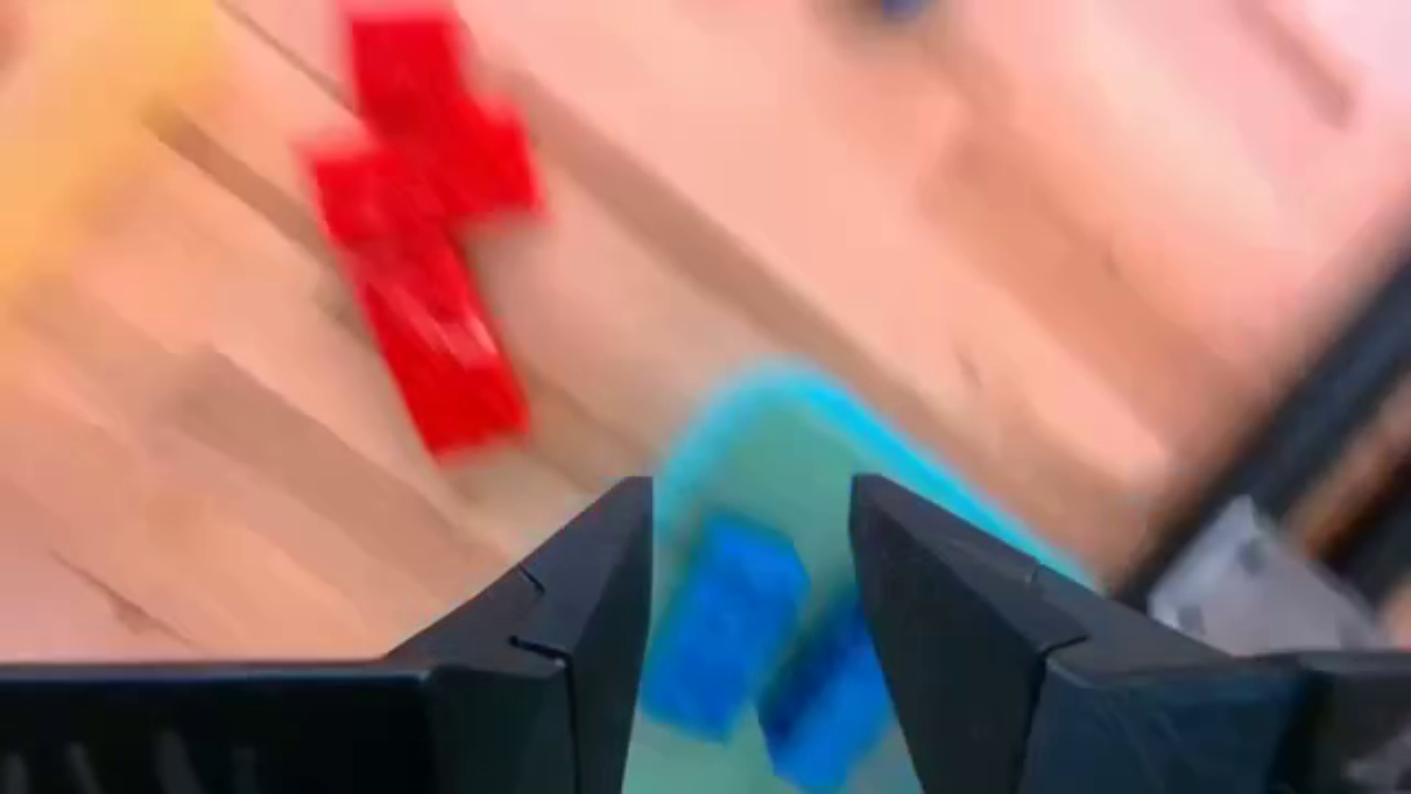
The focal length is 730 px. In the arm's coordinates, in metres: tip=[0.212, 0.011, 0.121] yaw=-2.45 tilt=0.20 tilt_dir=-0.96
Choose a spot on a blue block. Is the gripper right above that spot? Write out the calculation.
Blue block: at (733, 614)
Going straight down, the gripper lands at: (727, 384)
Error right in the picture ≈ 0.002 m
Error up in the picture ≈ -0.073 m
Picture right, in the arm's axes = (cos(yaw), sin(yaw)) = (cos(-2.45), sin(-2.45)) = (-0.770, -0.638)
Picture up, in the arm's axes = (-sin(yaw), cos(yaw)) = (0.638, -0.770)
Move = error right × picture right + error up × picture up = 0.002 × (-0.770, -0.638) + (-0.073) × (0.638, -0.770) = (-0.048, 0.055) m
New position = tip + move = (0.212, 0.011) + (-0.048, 0.055) = (0.164, 0.066) m
Distance to move = √((-0.048)² + 0.055²) = 0.073 m
Lined up (within 0.02 m)? 0.073 ≥ 0.02, so no
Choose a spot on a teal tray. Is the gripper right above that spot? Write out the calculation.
Teal tray: at (781, 440)
Going straight down, the gripper lands at: (727, 384)
Error right in the picture ≈ 0.018 m
Error up in the picture ≈ -0.019 m
Picture right, in the arm's axes = (cos(yaw), sin(yaw)) = (cos(-2.45), sin(-2.45)) = (-0.770, -0.638)
Picture up, in the arm's axes = (-sin(yaw), cos(yaw)) = (0.638, -0.770)
Move = error right × picture right + error up × picture up = 0.018 × (-0.770, -0.638) + (-0.019) × (0.638, -0.770) = (-0.026, 0.003) m
New position = tip + move = (0.212, 0.011) + (-0.026, 0.003) = (0.186, 0.014) m
Distance to move = √((-0.026)² + 0.003²) = 0.026 m
Lined up (within 0.02 m)? 0.026 ≥ 0.02, so no
